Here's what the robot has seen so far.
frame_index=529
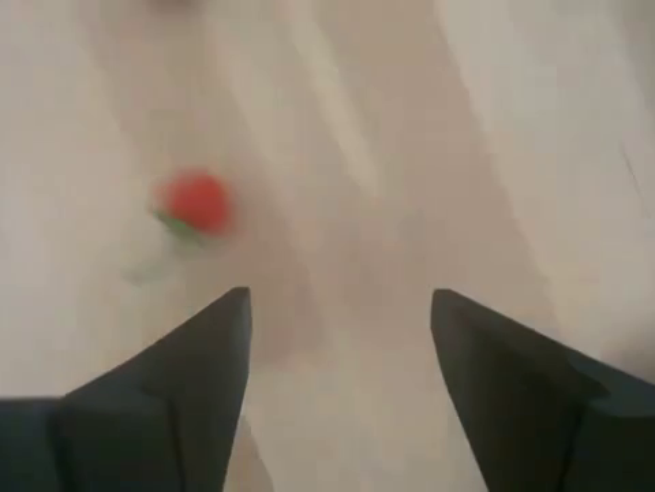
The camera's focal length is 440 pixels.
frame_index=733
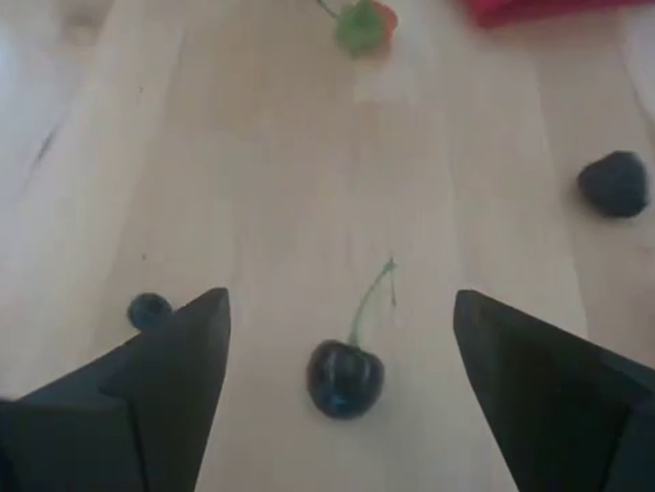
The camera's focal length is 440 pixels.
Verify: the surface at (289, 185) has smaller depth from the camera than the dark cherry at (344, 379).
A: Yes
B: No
B
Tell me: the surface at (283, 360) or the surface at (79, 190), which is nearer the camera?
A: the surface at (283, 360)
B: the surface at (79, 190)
A
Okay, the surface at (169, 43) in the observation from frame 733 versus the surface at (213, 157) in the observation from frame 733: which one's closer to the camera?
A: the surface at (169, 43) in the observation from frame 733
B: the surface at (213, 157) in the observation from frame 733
B
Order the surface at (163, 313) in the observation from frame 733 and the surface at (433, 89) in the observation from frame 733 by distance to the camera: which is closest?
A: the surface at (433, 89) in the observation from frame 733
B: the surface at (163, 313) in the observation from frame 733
B
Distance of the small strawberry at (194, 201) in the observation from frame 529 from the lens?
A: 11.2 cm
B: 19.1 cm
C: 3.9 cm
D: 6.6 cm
B
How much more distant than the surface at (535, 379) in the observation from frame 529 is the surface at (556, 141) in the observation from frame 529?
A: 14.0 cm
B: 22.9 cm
A
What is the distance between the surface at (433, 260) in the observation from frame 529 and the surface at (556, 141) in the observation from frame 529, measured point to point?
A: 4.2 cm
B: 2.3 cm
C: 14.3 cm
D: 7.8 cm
D
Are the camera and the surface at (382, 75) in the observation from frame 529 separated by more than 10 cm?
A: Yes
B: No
A
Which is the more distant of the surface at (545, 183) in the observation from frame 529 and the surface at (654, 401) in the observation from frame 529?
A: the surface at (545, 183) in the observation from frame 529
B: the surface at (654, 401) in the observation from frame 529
A
